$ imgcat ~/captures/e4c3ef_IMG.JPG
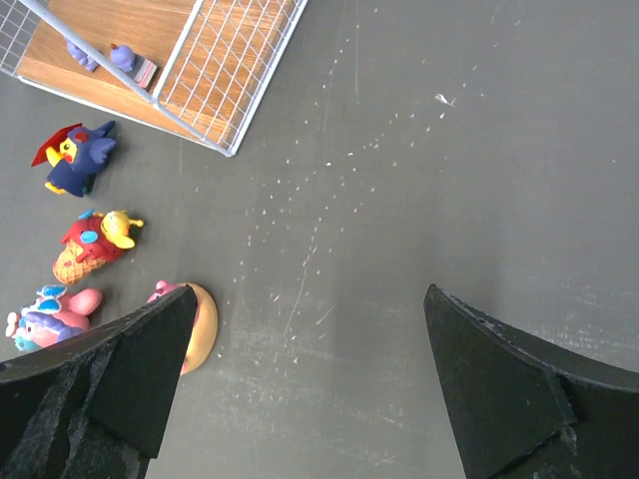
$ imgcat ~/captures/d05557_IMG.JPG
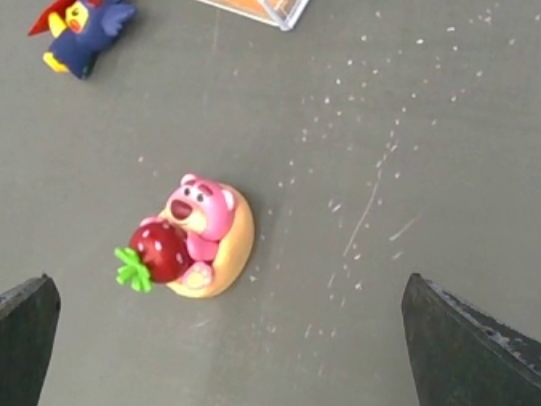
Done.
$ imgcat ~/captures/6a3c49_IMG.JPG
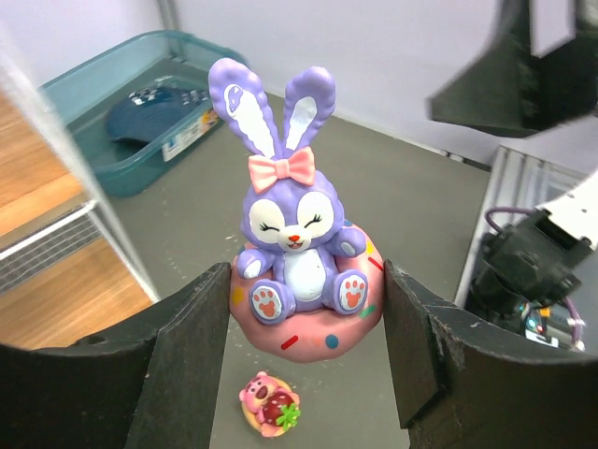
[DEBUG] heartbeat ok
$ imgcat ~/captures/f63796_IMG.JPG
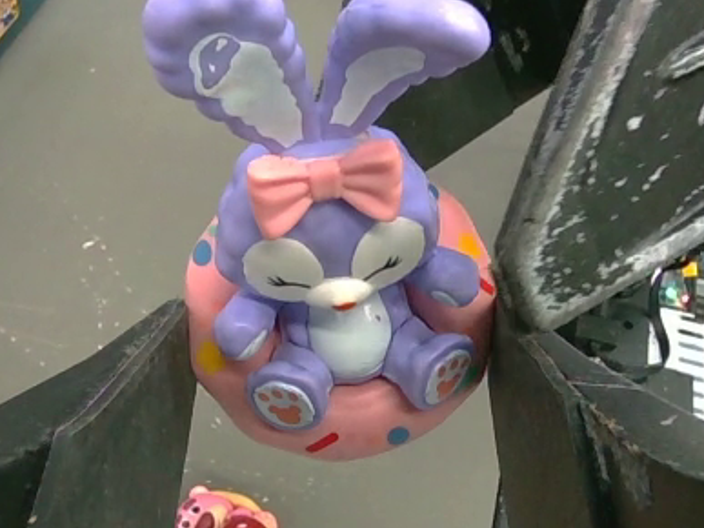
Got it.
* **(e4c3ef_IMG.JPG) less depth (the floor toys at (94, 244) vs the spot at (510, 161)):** The spot at (510, 161)
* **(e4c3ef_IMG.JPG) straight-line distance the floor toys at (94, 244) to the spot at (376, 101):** 22.5 centimeters
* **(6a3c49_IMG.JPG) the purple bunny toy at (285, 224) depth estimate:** 12.1 centimeters
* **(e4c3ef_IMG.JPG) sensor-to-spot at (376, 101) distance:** 25.7 centimeters
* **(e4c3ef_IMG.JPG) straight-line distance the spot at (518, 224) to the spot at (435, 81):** 10.3 centimeters
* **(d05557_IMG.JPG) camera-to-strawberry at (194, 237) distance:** 30.6 centimeters
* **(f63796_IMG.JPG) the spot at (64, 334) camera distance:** 47.5 centimeters
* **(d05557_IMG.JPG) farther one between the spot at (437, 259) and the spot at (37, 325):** The spot at (437, 259)
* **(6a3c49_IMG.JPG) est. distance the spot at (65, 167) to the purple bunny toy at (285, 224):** 20.1 centimeters
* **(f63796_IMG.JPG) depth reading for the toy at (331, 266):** 10.9 centimeters
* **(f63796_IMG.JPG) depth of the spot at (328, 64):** 9.2 centimeters
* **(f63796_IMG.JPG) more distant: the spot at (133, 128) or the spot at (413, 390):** The spot at (133, 128)
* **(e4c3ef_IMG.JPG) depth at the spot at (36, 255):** 35.5 centimeters
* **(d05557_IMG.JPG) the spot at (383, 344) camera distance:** 28.8 centimeters
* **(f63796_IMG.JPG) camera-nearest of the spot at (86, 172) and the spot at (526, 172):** The spot at (526, 172)
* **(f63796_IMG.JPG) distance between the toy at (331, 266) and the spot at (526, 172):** 3.3 centimeters
